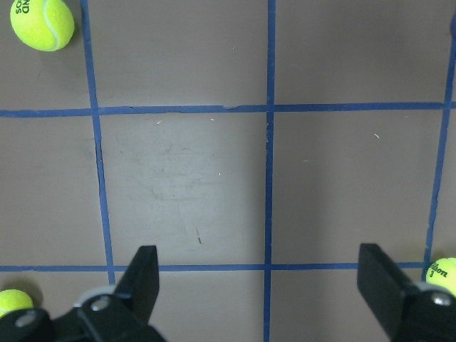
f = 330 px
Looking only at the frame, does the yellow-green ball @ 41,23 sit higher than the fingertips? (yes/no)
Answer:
yes
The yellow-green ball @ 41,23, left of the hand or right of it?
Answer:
left
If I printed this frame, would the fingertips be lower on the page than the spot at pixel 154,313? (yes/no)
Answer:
no
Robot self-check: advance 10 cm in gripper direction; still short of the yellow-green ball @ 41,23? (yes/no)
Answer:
yes
